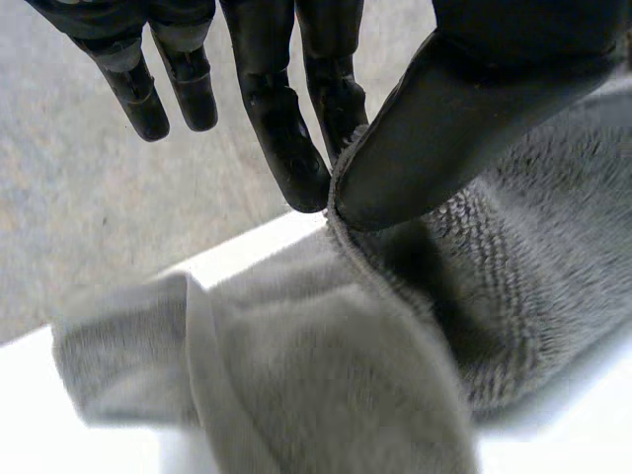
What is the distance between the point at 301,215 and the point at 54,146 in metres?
0.35

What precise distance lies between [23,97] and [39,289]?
25.1 centimetres

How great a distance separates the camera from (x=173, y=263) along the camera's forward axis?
59.4 cm

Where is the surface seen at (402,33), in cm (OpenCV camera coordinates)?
(16.7, -40.5, 75.1)

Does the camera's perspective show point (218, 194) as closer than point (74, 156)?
No

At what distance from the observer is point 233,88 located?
611mm

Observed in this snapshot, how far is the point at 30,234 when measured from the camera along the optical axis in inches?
19.93

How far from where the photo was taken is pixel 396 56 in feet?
2.46

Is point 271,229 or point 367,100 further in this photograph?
point 367,100

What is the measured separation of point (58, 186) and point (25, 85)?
5.11 inches

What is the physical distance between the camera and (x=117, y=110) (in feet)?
1.77

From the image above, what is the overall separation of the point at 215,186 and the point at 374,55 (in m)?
0.39

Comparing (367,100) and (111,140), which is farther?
(367,100)

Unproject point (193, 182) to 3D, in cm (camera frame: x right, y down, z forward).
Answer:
(-19.1, -9.0, 59.6)

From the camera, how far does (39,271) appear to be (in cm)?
51.5

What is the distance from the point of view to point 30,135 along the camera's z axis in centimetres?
49.6

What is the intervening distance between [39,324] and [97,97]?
31.9 cm

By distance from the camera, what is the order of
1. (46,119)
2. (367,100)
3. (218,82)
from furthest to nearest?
(367,100)
(218,82)
(46,119)

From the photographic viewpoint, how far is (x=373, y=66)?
2.386ft

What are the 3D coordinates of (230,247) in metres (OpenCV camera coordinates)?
(-0.130, 0.011, 0.585)

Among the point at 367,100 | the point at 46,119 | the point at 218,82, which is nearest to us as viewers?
the point at 46,119

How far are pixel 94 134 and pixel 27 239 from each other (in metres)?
0.16

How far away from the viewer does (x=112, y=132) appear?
53.9 centimetres
